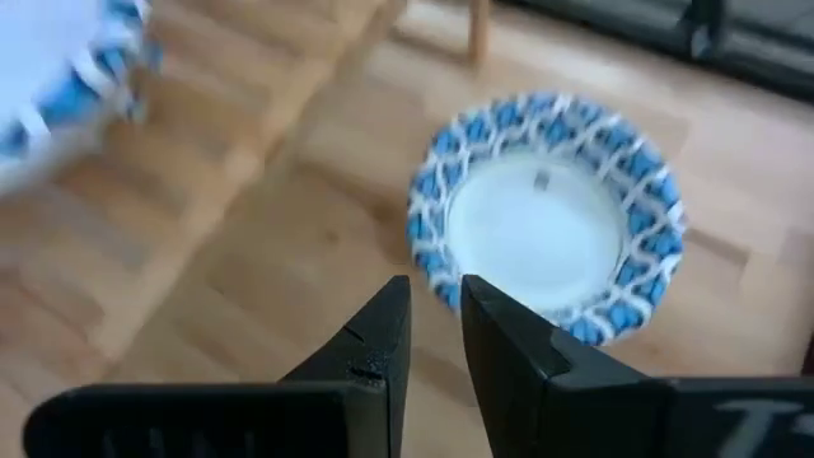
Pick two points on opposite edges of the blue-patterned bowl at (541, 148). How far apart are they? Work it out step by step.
Physical span ≈ 17.9 cm
Edges: (414, 178), (682, 245)
Span in the image = √((682 − 414)² + (245 − 178)²) = 276 px
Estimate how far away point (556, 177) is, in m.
0.319
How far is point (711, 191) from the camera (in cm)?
31.2
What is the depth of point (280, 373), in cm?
31.3
